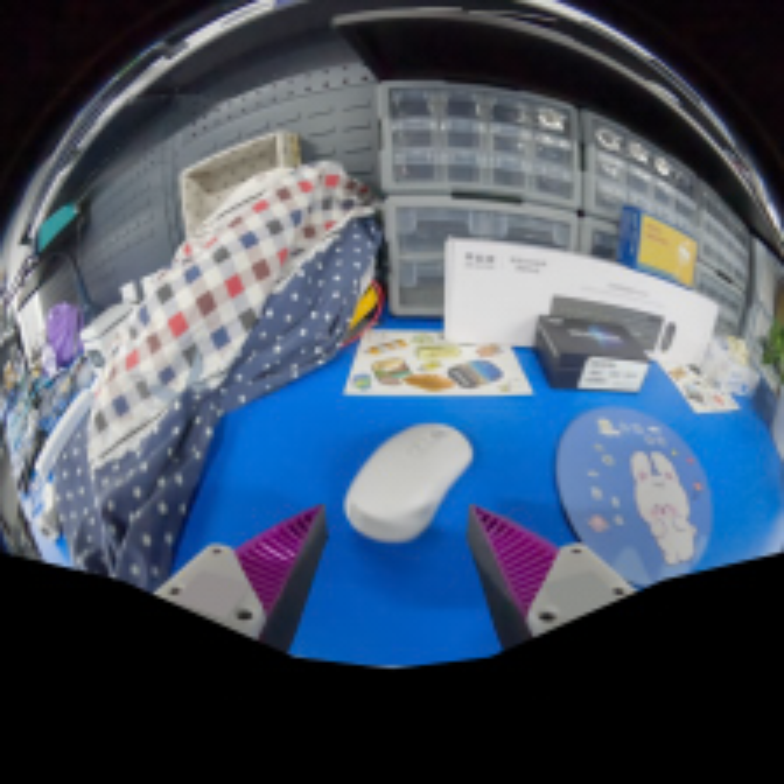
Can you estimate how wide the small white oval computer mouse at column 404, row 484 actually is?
0.060 m
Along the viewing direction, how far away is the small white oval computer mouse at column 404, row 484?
0.209 m
